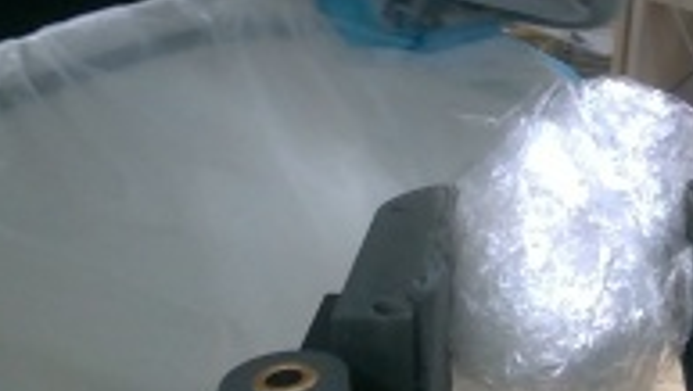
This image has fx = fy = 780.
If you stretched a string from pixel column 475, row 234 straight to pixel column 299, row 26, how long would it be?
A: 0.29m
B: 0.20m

B

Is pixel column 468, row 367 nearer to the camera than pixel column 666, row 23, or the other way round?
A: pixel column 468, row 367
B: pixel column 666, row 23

A

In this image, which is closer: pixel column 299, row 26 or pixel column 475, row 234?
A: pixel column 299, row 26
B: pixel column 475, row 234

B

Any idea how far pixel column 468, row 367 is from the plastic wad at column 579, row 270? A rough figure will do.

0.02m

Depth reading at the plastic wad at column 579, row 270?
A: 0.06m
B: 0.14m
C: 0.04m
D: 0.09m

D

